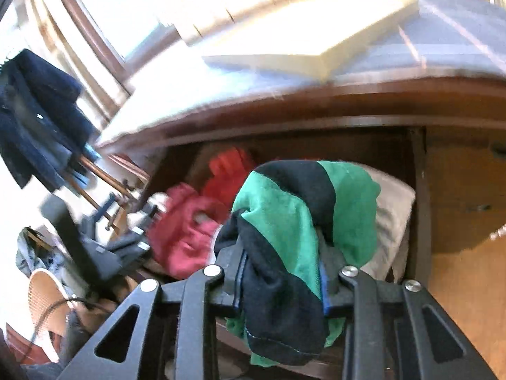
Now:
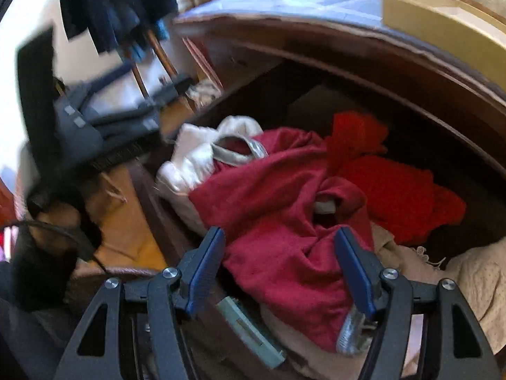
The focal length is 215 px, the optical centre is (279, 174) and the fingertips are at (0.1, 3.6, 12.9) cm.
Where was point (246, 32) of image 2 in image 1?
[141, 140]
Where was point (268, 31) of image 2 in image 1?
[150, 134]
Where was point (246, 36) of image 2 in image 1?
[142, 142]
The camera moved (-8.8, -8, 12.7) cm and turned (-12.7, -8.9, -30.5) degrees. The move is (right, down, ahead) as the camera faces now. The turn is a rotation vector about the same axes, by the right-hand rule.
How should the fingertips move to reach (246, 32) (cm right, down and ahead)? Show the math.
Match in image 1: (141, 140)
Lens distortion: too large to triangulate
Estimated depth ≈ 23.0 cm
Right of the camera ≈ -4.2 cm
Down from the camera ≈ -18.2 cm
From the fingertips = (right, down, depth) − fingertips = (-4.2, -18.2, 23.0) − (0.1, 3.6, 12.9) = (-4.3, -21.8, 10.1) cm
Between the fingers? no
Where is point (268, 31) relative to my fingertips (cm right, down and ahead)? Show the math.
Match in image 1: (150, 134)
Lens distortion: too large to triangulate
Estimated depth ≈ 19.9 cm
Right of the camera ≈ -1.2 cm
Down from the camera ≈ -15.8 cm
From the fingertips = (right, down, depth) − fingertips = (-1.2, -15.8, 19.9) − (0.1, 3.6, 12.9) = (-1.3, -19.4, 7.0) cm
Between the fingers? no
